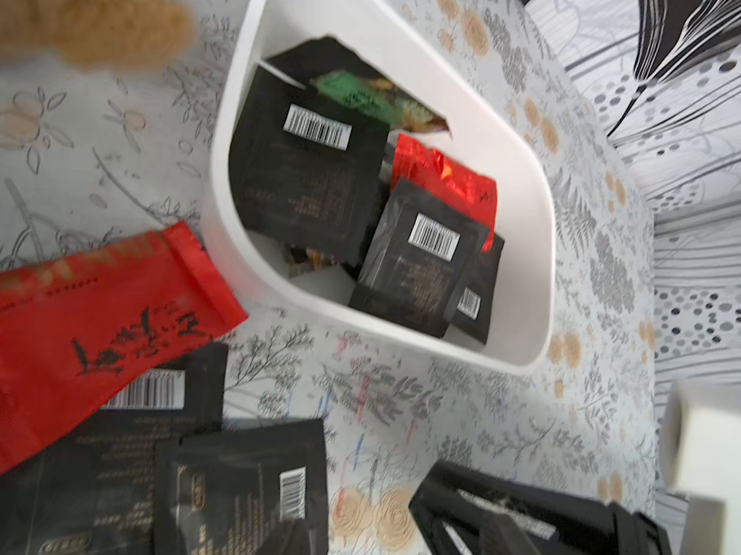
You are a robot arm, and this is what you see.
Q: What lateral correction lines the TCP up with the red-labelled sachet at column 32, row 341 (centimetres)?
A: 11 cm left.
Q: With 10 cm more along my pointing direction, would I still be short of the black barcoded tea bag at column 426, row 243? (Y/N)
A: Y.
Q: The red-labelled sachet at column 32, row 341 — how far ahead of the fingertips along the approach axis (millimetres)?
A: About 45 mm.
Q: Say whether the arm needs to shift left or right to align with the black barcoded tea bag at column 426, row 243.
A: Right.
